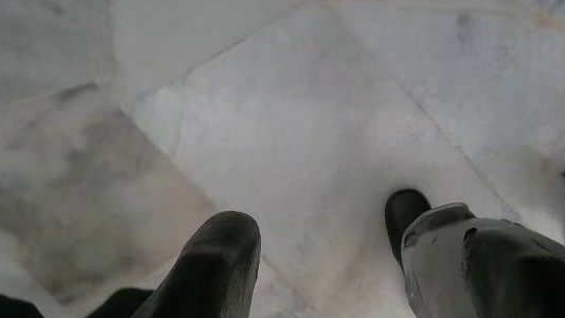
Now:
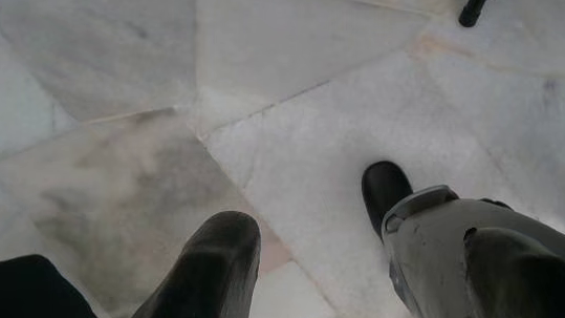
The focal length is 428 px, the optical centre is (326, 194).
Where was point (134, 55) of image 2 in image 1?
[52, 33]
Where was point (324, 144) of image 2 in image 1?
[246, 103]
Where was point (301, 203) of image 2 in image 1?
[230, 164]
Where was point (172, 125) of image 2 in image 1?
[96, 99]
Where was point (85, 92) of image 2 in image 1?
[7, 75]
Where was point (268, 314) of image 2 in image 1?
hidden
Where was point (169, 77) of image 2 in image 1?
[88, 51]
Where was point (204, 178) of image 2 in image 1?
[133, 150]
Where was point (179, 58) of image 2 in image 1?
[96, 31]
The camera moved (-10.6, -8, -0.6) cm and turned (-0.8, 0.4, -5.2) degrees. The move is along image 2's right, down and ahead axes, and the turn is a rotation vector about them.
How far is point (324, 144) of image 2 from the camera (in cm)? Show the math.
Same point in image 1: (246, 103)
Lens distortion: small
Corrected for the turn = (246, 103) rotated by (0.8, -0.4, 5.2) degrees = (252, 90)
Shift in x = 252 - 324 = -72 px
Pixels from centre = 252 - 326 = -74 px
Depth = (focal length * move right - pixels from centre * move ahead) / shift = (428 * (-10.6) - (-74) * (-0.6)) / (-72) = (-4536.8 - 44.4) / (-72) = -4581.2 / (-72) = 63.6 cm
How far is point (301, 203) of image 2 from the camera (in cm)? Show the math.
Same point in image 1: (230, 164)
Lens distortion: small
Corrected for the turn = (230, 164) rotated by (0.8, -0.4, 5.2) degrees = (230, 149)
Shift in x = 230 - 301 = -71 px
Pixels from centre = 230 - 326 = -96 px
Depth = (focal length * move right - pixels from centre * move ahead) / shift = (428 * (-10.6) - (-96) * (-0.6)) / (-71) = (-4536.8 - 57.6) / (-71) = -4594.4 / (-71) = 64.7 cm
